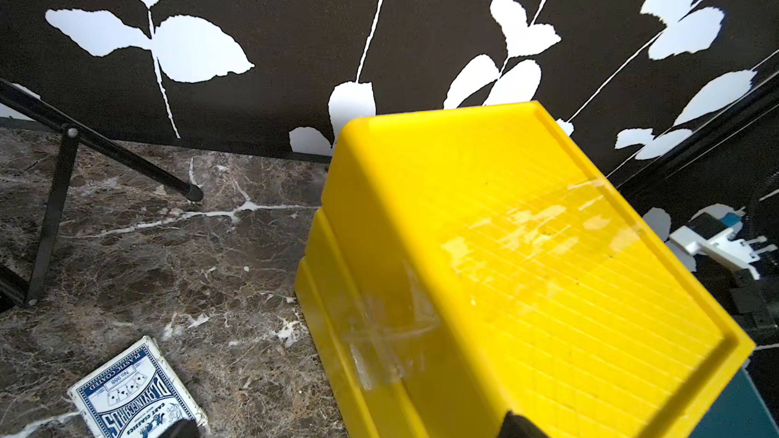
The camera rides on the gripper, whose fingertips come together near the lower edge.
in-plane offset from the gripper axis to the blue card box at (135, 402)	Left 17.5 cm, then down 13.2 cm.
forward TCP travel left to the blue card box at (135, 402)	11.6 cm.
